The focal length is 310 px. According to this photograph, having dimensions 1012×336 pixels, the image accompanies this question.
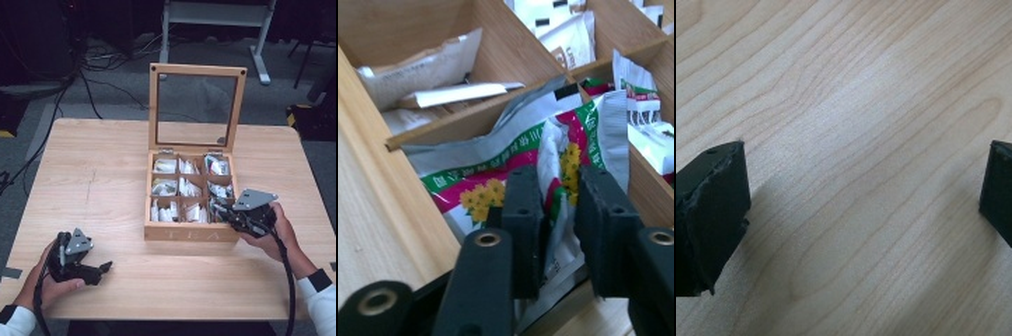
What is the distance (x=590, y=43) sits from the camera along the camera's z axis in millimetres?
174

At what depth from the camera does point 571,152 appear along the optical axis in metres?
0.095

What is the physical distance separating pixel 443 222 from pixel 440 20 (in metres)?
0.107

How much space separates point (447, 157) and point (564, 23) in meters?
0.104

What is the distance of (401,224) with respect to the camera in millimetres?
84

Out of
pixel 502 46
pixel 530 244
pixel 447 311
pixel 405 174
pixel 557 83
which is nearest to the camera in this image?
pixel 447 311

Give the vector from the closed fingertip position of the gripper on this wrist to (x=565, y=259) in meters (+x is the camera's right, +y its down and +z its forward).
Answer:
(0.000, 0.021, -0.021)

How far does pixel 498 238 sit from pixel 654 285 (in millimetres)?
32

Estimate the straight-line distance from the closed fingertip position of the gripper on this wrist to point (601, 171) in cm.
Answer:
2.6

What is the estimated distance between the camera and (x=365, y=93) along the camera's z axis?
0.102 meters

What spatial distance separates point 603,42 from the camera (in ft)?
0.578

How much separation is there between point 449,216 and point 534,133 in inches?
1.57

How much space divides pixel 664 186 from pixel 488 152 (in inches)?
2.45

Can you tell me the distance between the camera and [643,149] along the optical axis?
0.118m

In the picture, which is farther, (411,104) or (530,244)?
(411,104)

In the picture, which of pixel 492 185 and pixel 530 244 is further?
pixel 492 185

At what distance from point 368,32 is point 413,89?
0.099ft

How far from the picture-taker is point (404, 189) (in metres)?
0.089

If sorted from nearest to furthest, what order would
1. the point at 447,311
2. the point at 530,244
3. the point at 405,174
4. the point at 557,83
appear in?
the point at 447,311, the point at 530,244, the point at 405,174, the point at 557,83

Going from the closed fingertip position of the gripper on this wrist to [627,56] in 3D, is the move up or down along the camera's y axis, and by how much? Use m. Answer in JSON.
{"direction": "up", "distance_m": 0.057}

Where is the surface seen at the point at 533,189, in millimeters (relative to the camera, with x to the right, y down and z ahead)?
(7, 6, 81)

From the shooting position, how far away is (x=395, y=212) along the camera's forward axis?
86 millimetres

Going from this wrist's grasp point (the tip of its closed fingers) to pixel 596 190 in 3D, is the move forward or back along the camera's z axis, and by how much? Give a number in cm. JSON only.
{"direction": "back", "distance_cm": 3.3}

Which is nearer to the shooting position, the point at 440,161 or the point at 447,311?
the point at 447,311

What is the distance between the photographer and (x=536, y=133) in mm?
107

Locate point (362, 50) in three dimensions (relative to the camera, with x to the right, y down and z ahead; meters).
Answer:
(-0.062, -0.051, 0.138)

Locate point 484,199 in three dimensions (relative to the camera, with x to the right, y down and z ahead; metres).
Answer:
(-0.006, 0.009, 0.092)
